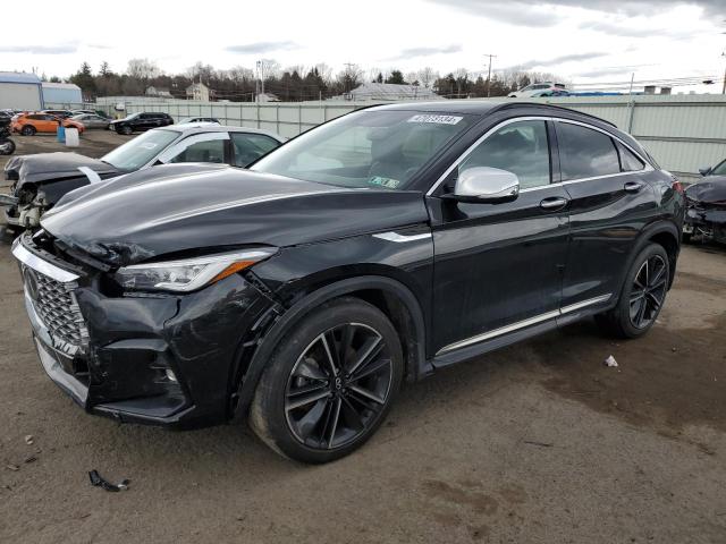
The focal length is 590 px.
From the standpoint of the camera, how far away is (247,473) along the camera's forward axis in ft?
9.52

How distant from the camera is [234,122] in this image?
37594 mm

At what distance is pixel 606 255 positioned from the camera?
4.29 m

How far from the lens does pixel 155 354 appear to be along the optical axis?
243 centimetres

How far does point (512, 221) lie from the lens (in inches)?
139

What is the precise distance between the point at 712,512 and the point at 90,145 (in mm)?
35908

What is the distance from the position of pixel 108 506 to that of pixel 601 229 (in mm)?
3469

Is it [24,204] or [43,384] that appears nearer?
[43,384]

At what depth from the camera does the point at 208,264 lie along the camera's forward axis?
2469mm

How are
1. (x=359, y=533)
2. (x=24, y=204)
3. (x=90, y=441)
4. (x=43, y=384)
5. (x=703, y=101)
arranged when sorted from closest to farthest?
(x=359, y=533) → (x=90, y=441) → (x=43, y=384) → (x=24, y=204) → (x=703, y=101)

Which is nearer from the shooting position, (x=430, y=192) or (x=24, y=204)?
(x=430, y=192)

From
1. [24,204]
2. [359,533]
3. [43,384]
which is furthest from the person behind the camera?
[24,204]

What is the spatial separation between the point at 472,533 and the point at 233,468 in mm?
1186

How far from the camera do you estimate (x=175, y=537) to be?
7.98 ft

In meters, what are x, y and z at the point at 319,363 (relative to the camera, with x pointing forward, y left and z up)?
(2.86, 0.21, -0.44)

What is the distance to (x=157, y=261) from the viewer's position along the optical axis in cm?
246

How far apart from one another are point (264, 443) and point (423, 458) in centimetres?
83

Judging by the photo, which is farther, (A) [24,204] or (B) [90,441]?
(A) [24,204]

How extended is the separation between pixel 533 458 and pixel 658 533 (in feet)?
2.27

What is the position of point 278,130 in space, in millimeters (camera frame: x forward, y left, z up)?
(32594, 4634, 7745)

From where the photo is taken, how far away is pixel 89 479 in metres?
2.79

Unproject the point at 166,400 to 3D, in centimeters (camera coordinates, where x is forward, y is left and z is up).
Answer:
(253, 84, -55)

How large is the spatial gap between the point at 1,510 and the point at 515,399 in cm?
286
